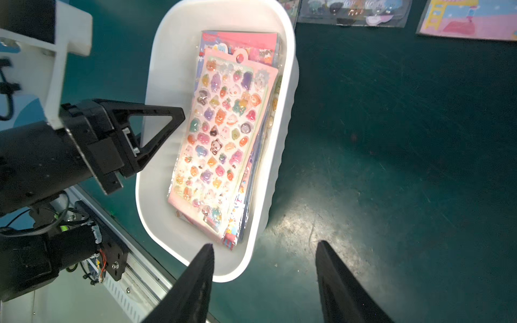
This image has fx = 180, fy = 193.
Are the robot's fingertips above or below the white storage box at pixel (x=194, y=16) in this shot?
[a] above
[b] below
b
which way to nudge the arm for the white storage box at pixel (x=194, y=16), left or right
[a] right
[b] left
b
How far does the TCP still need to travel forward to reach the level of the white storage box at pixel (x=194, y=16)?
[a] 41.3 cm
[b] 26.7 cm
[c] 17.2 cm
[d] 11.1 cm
c
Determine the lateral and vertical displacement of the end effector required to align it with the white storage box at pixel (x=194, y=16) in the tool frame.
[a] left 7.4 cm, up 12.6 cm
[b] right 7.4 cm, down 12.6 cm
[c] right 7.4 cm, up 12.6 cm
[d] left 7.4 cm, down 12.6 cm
a
